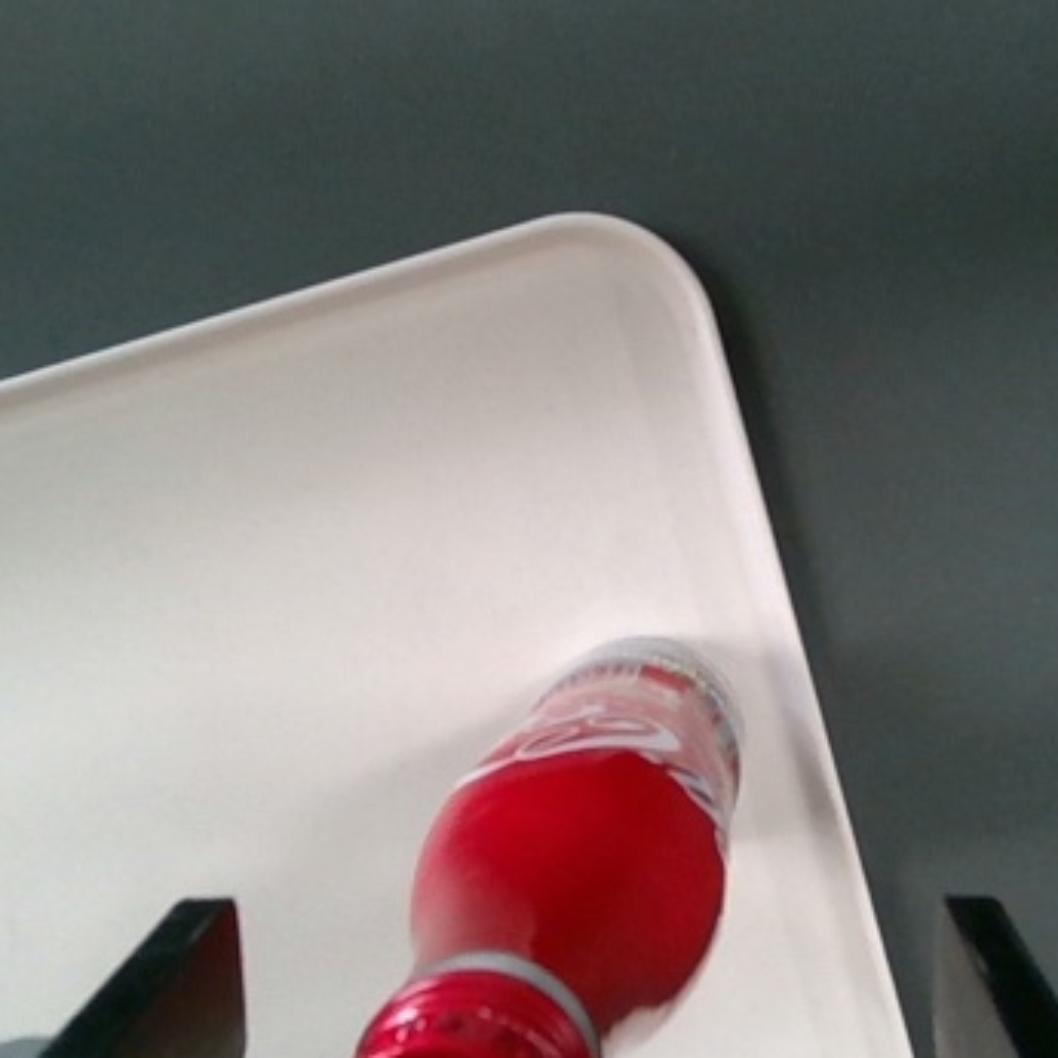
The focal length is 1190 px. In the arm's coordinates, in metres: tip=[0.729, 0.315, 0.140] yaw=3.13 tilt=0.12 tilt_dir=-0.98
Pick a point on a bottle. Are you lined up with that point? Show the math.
Bottle: at (571, 863)
Where the gripper would land: (577, 919)
Error right in the image: about -0.003 m
Error up in the image: about 0.004 m
Image right, in the arm's axes = (cos(yaw), sin(yaw)) = (cos(3.13), sin(3.13)) = (-1.000, 0.012)
Image up, in the arm's axes = (-sin(yaw), cos(yaw)) = (-0.012, -1.000)
Move = error right * image right + error up * image up = -0.003 * (-1.000, 0.012) + 0.004 * (-0.012, -1.000) = (0.003, -0.004) m
New position = tip + move = (0.729, 0.315) + (0.003, -0.004) = (0.732, 0.311) m
Distance to move = sqrt(0.003^2 + (-0.004)^2) = 0.005 m
Lined up (within 0.02 m)? 0.005 < 0.02, so yes
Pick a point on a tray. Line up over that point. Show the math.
Tray: at (69, 648)
Where the gripper would land: (577, 919)
Error right in the image: about -0.158 m
Error up in the image: about 0.016 m
Image right, in the arm's axes = (cos(yaw), sin(yaw)) = (cos(3.13), sin(3.13)) = (-1.000, 0.012)
Image up, in the arm's axes = (-sin(yaw), cos(yaw)) = (-0.012, -1.000)
Move = error right * image right + error up * image up = -0.158 * (-1.000, 0.012) + 0.016 * (-0.012, -1.000) = (0.158, -0.018) m
New position = tip + move = (0.729, 0.315) + (0.158, -0.018) = (0.887, 0.297) m
Distance to move = sqrt(0.158^2 + (-0.018)^2) = 0.159 m
Lined up to begin with (within 0.02 m)? 0.159 >= 0.02, so no
